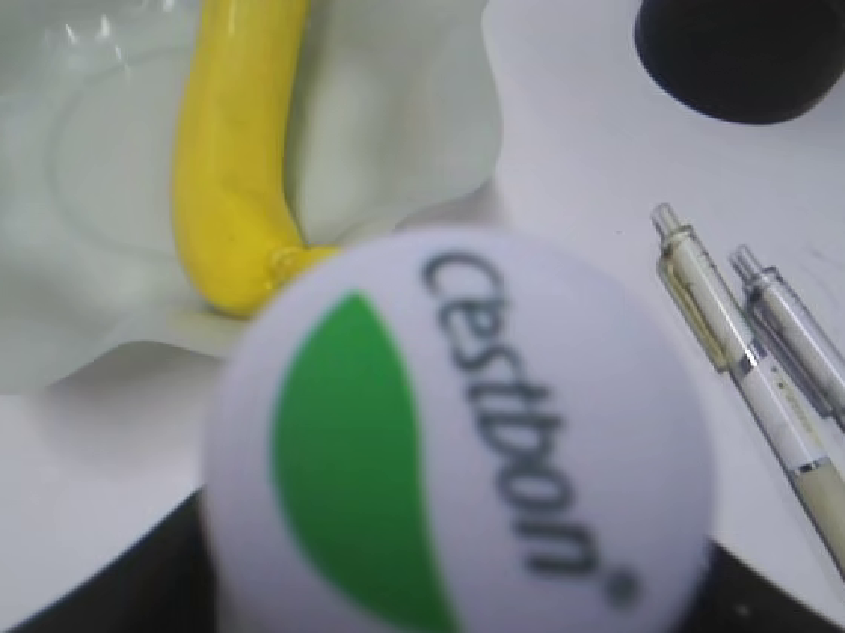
Work out the vector from the gripper's fingertips to the yellow banana, giving x, y, z in inches along the camera axes x right, y up, z backward.
(-1.8, 2.3, -3.0)

How is the bottle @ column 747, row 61 positioned relative to the gripper's fingertips? Answer with x, y, z in inches, where the camera axes are x right, y up, z backward.
(4.4, 5.0, -5.2)

